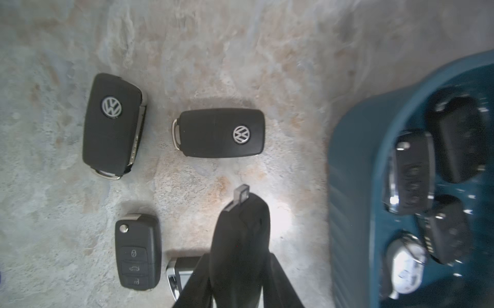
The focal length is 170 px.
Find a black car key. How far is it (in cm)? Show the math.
Position in the image: (220, 133)
Edge pixels: (172, 134), (264, 131)
Size in pixels = sqrt((264 - 172)^2 + (134 - 131)^2) = 92 px
Actual size: about 7.0 cm
Depth = focal length * actual size / size in pixels = 170 * 7.0 / 92 = 12.9 cm
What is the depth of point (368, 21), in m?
0.12
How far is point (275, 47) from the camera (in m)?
0.12
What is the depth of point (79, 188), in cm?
13.7
